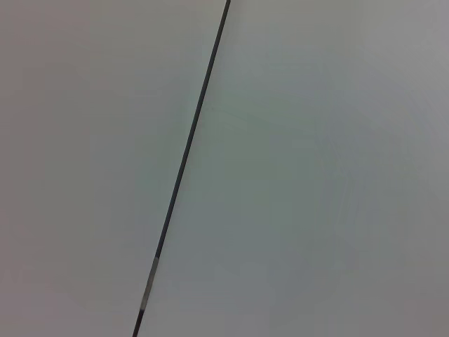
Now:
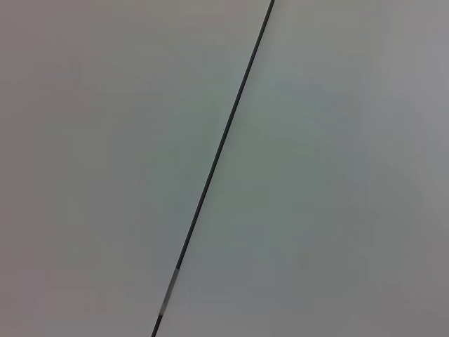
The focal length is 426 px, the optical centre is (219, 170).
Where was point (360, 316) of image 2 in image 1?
[362, 294]
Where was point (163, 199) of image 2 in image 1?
[135, 182]
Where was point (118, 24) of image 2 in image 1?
out of view
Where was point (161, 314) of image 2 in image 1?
[142, 309]
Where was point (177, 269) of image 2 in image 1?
[156, 257]
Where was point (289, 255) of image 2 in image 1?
[280, 234]
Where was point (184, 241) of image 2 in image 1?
[162, 226]
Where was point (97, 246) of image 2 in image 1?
[63, 239]
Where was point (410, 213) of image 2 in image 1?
[410, 177]
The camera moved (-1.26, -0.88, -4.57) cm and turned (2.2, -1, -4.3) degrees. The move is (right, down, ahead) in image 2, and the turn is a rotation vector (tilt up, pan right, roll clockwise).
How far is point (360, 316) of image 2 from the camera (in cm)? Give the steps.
Same point in image 1: (362, 294)
Lens distortion: small
Without the rotation = (362, 294) rotated by (-2.2, 1, 4.3) degrees = (362, 324)
Parallax in y = 324 - 316 = 8 px, too small to triangulate
Depth by eye ~ 41.1 cm
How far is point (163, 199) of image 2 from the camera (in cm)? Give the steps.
Same point in image 1: (135, 182)
Lens distortion: small
Without the rotation = (135, 182) rotated by (-2.2, 1, 4.3) degrees = (141, 192)
Parallax in x = 141 - 163 = -22 px
Pixels from centre = 141 - 219 = -78 px
Depth = (focal length * move right - pixels from centre * move ahead) / parallax = (426 * (-1.26) - (-78) * (-4.57)) / (-22) = (-536.76 - 356.46) / (-22) = -893.22 / (-22) = 40.6 cm
